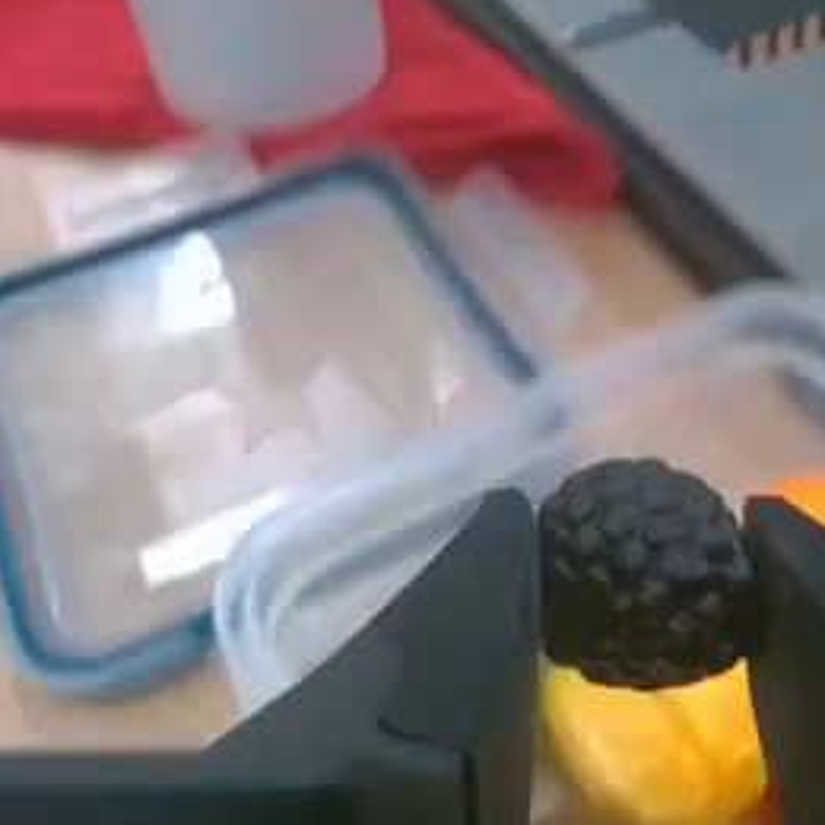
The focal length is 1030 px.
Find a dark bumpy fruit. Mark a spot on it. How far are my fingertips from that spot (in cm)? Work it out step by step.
Where the fingertips would meet: at (651, 561), depth: about 10.9 cm
Dark bumpy fruit: at (652, 598), depth: about 9.7 cm
Forward = object depth - fingertip depth = 9.7 - 10.9 = -1.2 cm
Right of the fingertips: about -0.1 cm
Down from the fingertips: about 0.2 cm
Distance = sqrt(forward^2 + right^2 + down^2) = sqrt((-1.2)^2 + (-0.1)^2 + 0.2^2) = 1.2 cm
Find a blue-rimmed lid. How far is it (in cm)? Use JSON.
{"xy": [185, 369], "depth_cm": 33.9}
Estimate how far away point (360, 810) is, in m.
0.038
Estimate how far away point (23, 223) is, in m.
0.394
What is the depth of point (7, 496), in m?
0.306
